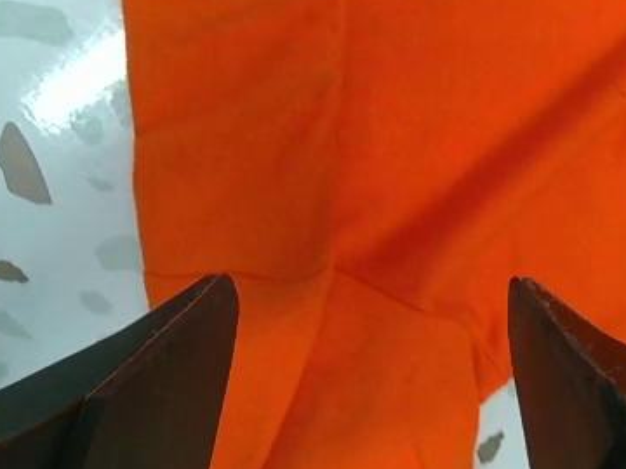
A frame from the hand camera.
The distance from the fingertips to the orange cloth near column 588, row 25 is 5.2 inches.
